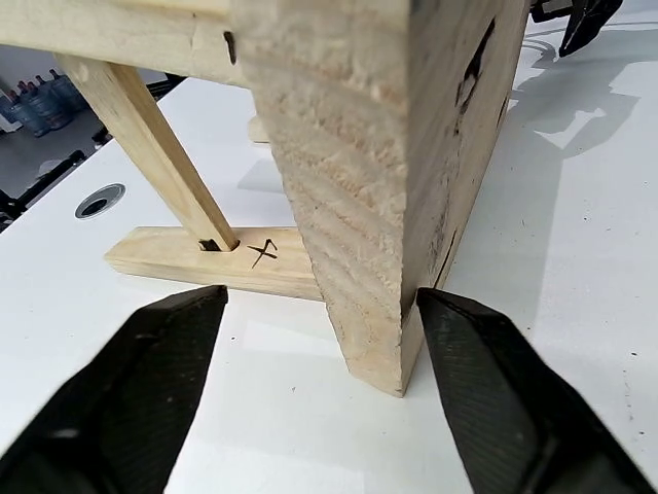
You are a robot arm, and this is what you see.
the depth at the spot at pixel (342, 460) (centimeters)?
12.5 centimeters
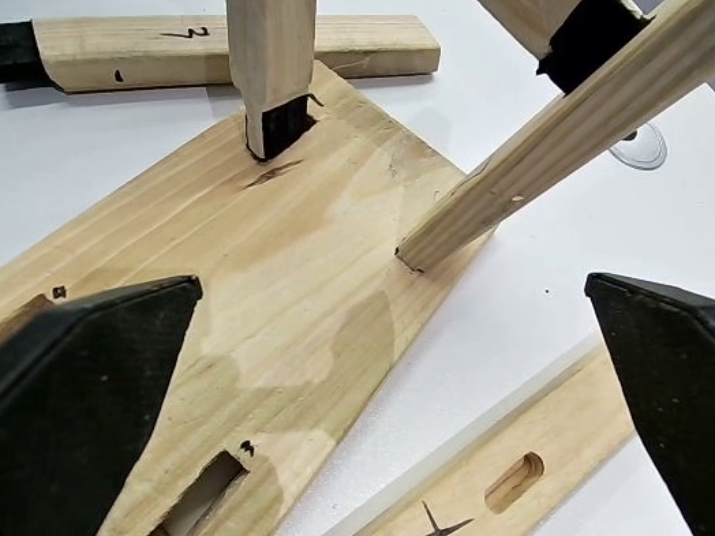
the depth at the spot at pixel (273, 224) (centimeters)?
19.5 centimeters
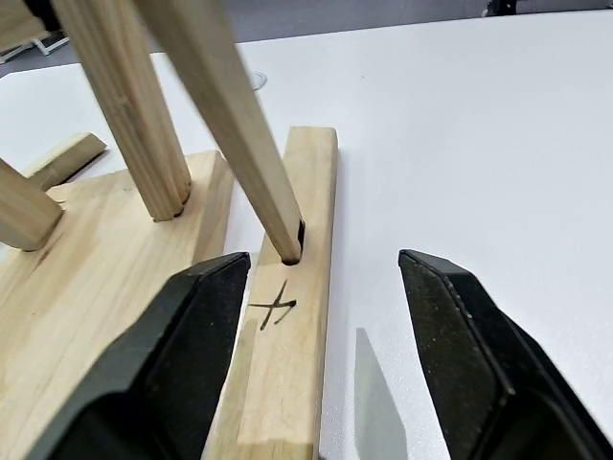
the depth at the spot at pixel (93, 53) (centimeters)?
12.8 centimeters
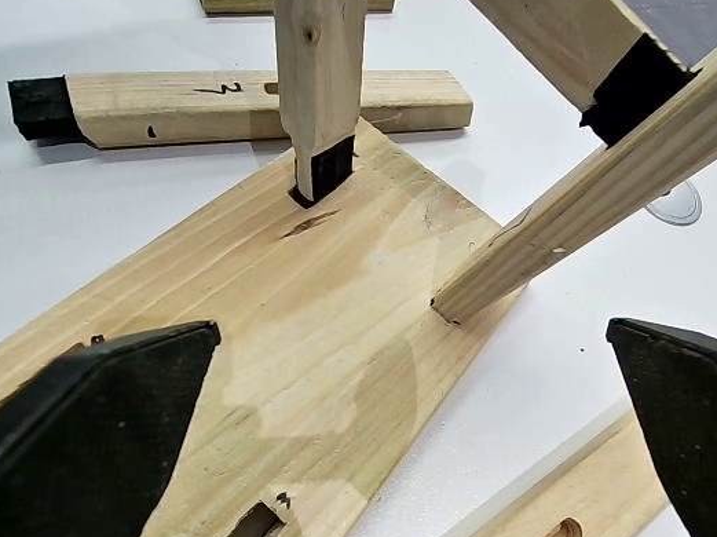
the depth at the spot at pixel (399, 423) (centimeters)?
16.7 centimeters
